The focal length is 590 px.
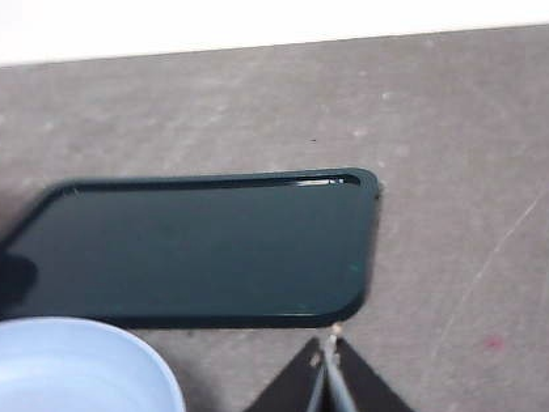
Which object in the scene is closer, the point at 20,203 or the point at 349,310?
the point at 349,310

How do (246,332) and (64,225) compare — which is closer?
(246,332)

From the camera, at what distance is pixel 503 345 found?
276 millimetres

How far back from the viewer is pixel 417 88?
0.58 metres

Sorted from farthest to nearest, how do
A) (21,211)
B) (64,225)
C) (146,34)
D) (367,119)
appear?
(146,34) > (367,119) > (21,211) > (64,225)

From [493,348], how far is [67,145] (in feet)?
1.50

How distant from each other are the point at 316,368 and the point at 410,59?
0.59 meters

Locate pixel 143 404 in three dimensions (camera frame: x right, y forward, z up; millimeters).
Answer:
(-62, 283, -95)

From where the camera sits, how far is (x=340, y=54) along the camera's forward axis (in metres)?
0.71

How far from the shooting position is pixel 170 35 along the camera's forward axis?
2.654 ft

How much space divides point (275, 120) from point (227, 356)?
0.30 m

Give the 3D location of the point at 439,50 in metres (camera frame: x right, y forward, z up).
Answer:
(0.186, 0.662, 0.175)

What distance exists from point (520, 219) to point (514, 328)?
100mm

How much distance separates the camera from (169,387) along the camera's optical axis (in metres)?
0.26

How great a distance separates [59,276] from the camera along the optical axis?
391mm

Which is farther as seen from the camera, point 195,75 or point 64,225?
point 195,75

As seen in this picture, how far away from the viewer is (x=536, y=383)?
0.833 ft

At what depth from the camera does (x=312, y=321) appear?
313 mm

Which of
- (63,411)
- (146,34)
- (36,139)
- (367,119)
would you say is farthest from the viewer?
(146,34)

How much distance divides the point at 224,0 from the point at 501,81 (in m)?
0.37

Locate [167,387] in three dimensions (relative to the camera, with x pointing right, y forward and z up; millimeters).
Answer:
(-47, 261, -80)

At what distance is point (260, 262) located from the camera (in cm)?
36.2

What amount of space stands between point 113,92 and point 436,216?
46.4cm
